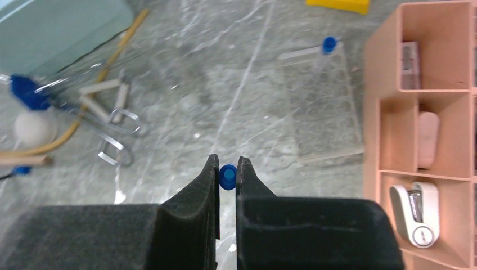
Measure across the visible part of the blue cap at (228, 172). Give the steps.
Physical size ≈ 1.3 cm
Opposite edges: (228, 163), (228, 189)
Apparent size = 189 - 163 = 26 px
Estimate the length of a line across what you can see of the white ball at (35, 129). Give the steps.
Physical size ≈ 6.0 cm
Opposite edges: (14, 129), (57, 129)
Apparent size = 57 - 14 = 43 px
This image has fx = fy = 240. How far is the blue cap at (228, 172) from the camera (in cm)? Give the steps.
Depth = focal length × physical size / apparent size = 240 × 1.3 / 26 = 12.0 cm
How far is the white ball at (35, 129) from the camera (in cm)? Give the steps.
Depth = focal length × physical size / apparent size = 240 × 6.0 / 43 = 33.5 cm
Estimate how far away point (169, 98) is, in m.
0.344
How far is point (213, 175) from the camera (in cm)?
11.0
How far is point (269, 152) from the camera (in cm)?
32.5
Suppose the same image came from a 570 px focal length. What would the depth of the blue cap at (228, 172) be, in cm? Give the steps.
Depth = focal length × physical size / apparent size = 570 × 1.3 / 26 = 28.5 cm
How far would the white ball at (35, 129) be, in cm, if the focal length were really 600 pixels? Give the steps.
Depth = focal length × physical size / apparent size = 600 × 6.0 / 43 = 83.7 cm
